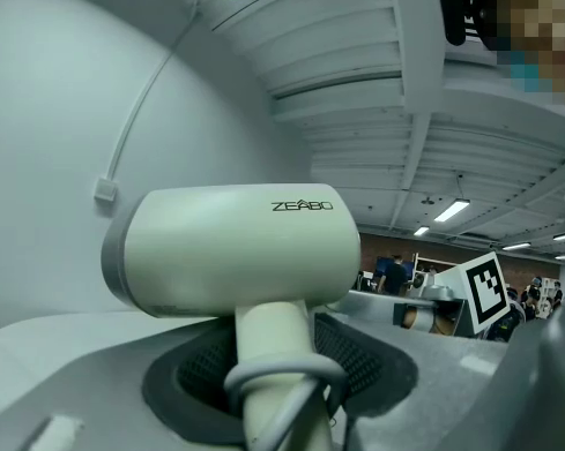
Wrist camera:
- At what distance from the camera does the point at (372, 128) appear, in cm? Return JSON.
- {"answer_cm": 158.1}
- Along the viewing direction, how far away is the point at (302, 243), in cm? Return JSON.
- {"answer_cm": 9.1}
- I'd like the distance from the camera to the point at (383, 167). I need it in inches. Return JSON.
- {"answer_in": 86.5}
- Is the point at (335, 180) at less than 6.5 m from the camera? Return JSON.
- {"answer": true}
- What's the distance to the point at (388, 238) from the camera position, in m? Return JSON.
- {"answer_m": 4.546}
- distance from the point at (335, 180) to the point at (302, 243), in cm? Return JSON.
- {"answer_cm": 296.2}
